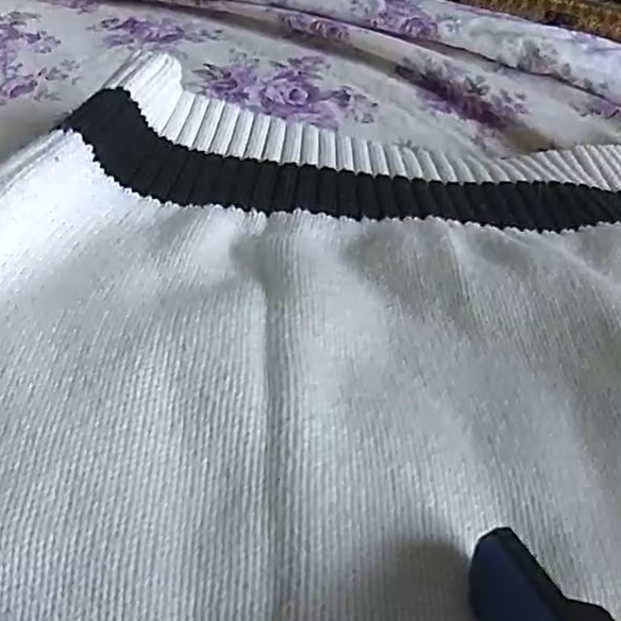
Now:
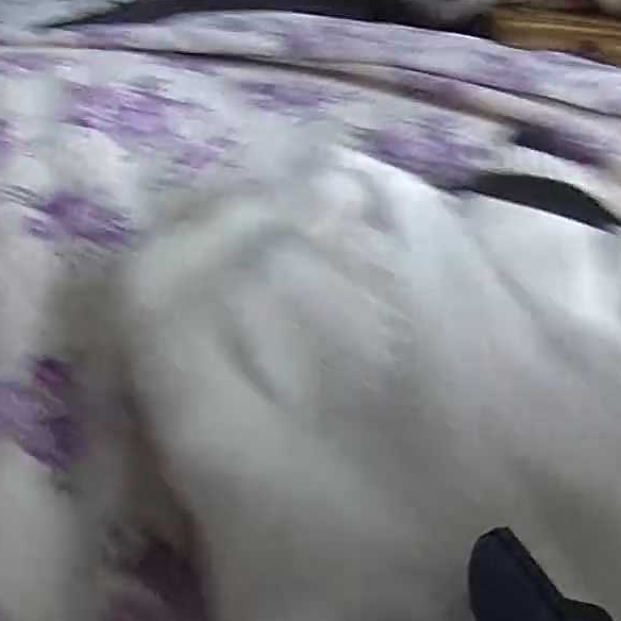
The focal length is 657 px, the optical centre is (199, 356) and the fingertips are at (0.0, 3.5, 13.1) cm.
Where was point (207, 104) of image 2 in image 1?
[62, 39]
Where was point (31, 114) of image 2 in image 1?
out of view
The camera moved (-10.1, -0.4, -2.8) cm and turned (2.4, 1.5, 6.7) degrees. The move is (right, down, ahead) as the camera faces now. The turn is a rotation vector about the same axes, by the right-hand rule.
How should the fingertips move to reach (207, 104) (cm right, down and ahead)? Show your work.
Same point in image 1: (62, 39)
Lens distortion: too large to triangulate
Estimated depth ≈ 33.7 cm
Right of the camera ≈ 0.5 cm
Down from the camera ≈ -13.6 cm
From the fingertips = (right, down, depth) - fingertips = (0.5, -13.6, 33.7) - (0.0, 3.5, 13.1) = (0.5, -17.1, 20.6) cm
Would closing now pinch that exact spot? no
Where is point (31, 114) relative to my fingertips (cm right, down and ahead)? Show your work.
Same point in image 1: out of view, so can't triangulate
Estimated depth ≈ 32.5 cm
Right of the camera ≈ -8.9 cm
Down from the camera ≈ -12.9 cm
From the fingertips = (right, down, depth) - fingertips = (-8.9, -12.9, 32.5) - (0.0, 3.5, 13.1) = (-8.9, -16.4, 19.4) cm
Would closing now pinch that exact spot? no
